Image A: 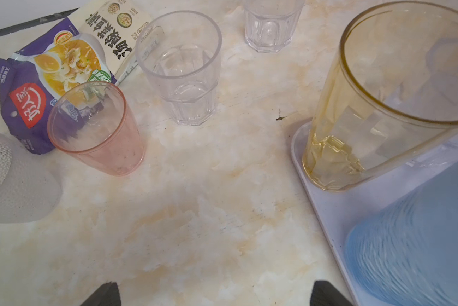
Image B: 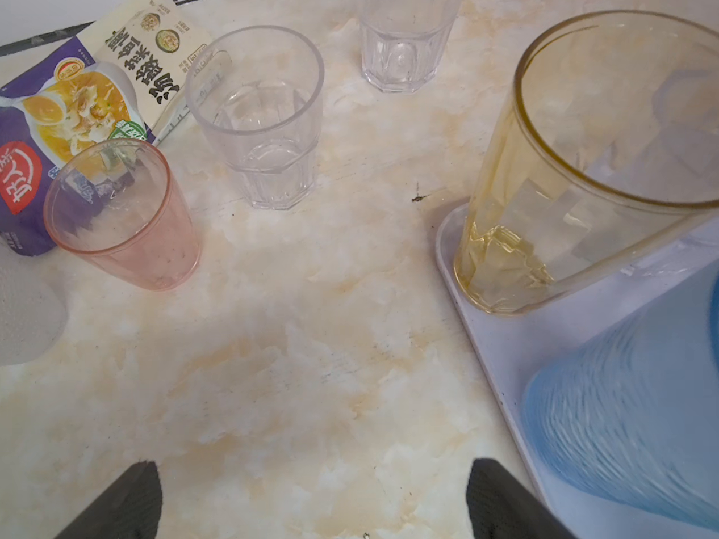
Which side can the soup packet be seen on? Left
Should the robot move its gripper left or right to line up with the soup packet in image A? Left
